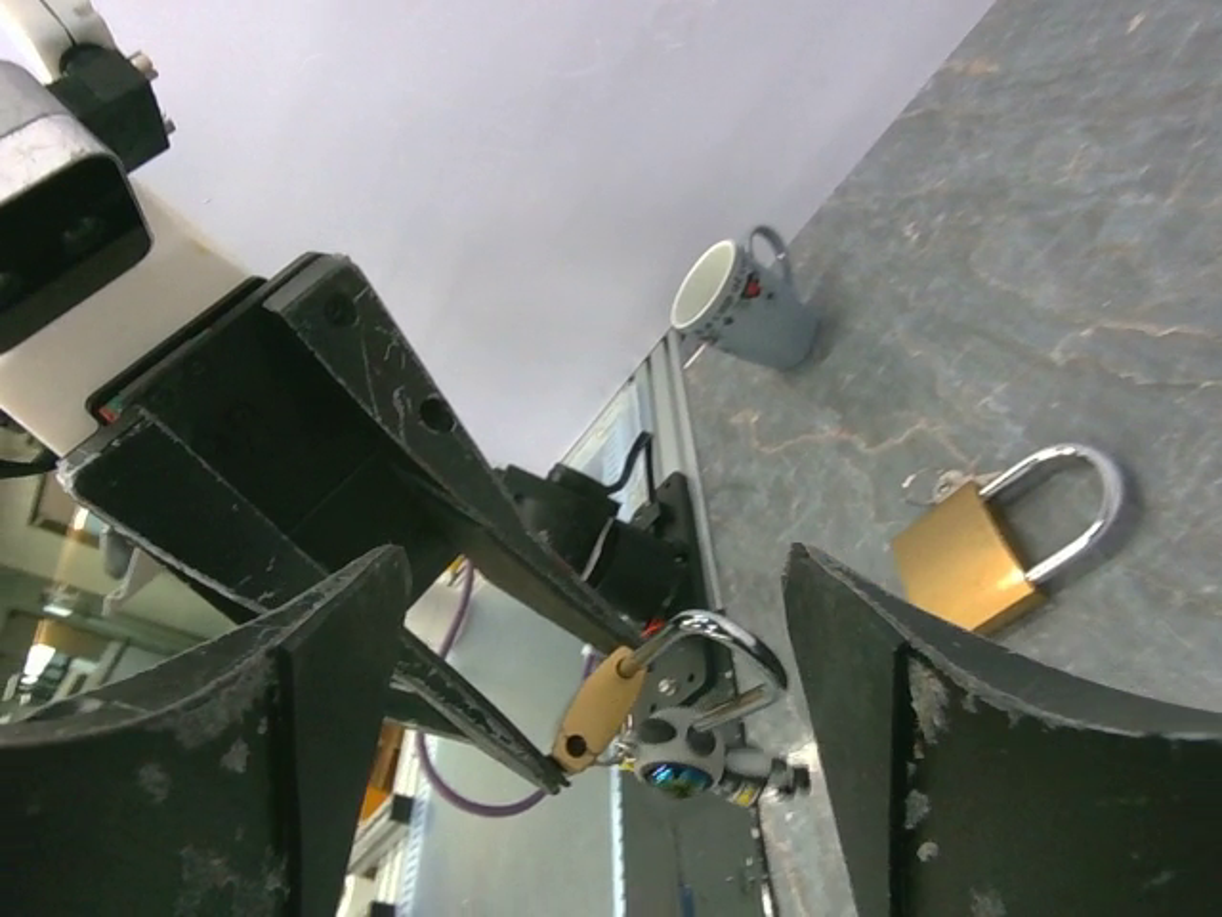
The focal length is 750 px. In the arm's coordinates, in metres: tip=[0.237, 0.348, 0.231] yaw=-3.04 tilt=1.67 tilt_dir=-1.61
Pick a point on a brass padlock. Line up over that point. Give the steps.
Brass padlock: at (961, 572)
Where the gripper would land: (1168, 838)
Gap right in the picture: about -0.016 m
Gap up in the picture: about 0.114 m
Picture right, in the arm's axes = (cos(yaw), sin(yaw)) = (cos(-3.04), sin(-3.04)) = (-0.995, -0.101)
Picture up, in the arm's axes = (-sin(yaw), cos(yaw)) = (0.101, -0.995)
Move = gap right * picture right + gap up * picture up = -0.016 * (-0.995, -0.101) + 0.114 * (0.101, -0.995) = (0.027, -0.112) m
Target = tip + move = (0.237, 0.348) + (0.027, -0.112) = (0.264, 0.236) m
Length of the move = sqrt(0.027^2 + (-0.112)^2) = 0.115 m
Lined up already (within 0.02 m)? 0.115 >= 0.02, so no
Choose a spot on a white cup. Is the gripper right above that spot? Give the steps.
White cup: at (736, 304)
Where the gripper would land: (1168, 838)
Gap right in the picture: about -0.050 m
Gap up in the picture: about 0.341 m
Picture right, in the arm's axes = (cos(yaw), sin(yaw)) = (cos(-3.04), sin(-3.04)) = (-0.995, -0.101)
Picture up, in the arm's axes = (-sin(yaw), cos(yaw)) = (0.101, -0.995)
Move = gap right * picture right + gap up * picture up = -0.050 * (-0.995, -0.101) + 0.341 * (0.101, -0.995) = (0.084, -0.334) m
Target = tip + move = (0.237, 0.348) + (0.084, -0.334) = (0.321, 0.014) m
Length of the move = sqrt(0.084^2 + (-0.334)^2) = 0.344 m
Lined up (within 0.02 m)? 0.344 >= 0.02, so no
